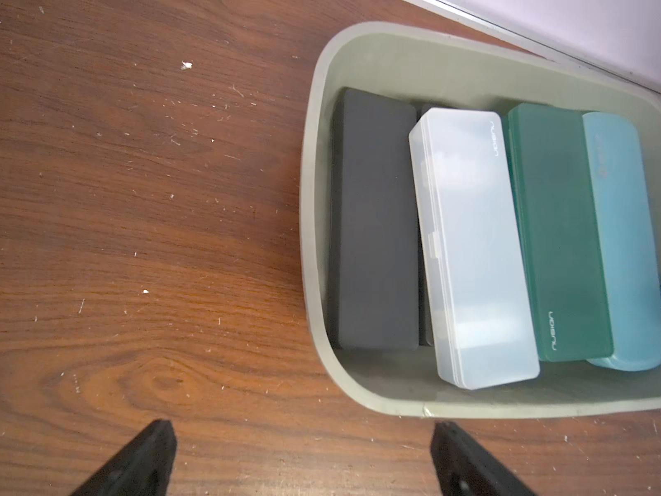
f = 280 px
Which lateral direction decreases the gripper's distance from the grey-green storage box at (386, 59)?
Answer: right
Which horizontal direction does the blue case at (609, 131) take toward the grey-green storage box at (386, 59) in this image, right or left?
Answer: left
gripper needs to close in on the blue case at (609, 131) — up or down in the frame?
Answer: up
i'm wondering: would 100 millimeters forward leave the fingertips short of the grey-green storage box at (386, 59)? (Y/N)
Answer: Y
